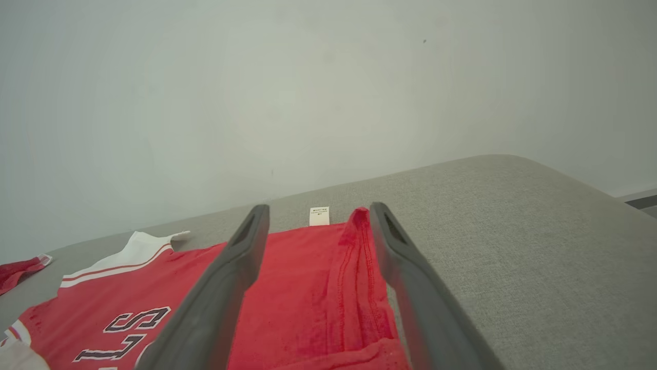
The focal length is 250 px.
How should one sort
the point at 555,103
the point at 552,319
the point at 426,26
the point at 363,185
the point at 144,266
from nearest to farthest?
the point at 552,319 < the point at 144,266 < the point at 363,185 < the point at 426,26 < the point at 555,103

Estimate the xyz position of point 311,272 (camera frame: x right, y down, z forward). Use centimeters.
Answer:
(-1.9, 6.8, 26.0)

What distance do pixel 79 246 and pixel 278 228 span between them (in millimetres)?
460

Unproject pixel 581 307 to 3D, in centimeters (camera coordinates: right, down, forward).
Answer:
(18.7, 7.5, 17.8)

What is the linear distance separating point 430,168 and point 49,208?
0.978 m

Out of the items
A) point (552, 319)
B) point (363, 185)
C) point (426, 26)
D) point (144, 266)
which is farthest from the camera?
point (426, 26)

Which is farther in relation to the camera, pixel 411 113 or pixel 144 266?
pixel 411 113

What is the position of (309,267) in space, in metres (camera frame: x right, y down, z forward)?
(-0.022, 0.065, 0.269)

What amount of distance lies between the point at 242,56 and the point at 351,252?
18.71 inches

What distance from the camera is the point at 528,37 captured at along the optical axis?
49.1cm

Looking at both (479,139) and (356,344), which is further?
(479,139)

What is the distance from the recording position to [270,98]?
544mm

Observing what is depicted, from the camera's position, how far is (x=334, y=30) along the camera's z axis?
489mm

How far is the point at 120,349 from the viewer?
0.741 ft

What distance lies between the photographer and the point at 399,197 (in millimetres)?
364

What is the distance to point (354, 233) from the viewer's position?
288 millimetres

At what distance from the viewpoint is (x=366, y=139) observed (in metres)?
0.585

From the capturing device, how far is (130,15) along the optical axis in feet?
1.548

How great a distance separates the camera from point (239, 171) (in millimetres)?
617

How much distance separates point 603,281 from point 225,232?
423 millimetres

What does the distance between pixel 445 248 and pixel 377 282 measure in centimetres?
8.4

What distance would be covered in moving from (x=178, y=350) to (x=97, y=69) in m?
0.730

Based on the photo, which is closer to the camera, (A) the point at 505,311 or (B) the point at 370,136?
(A) the point at 505,311
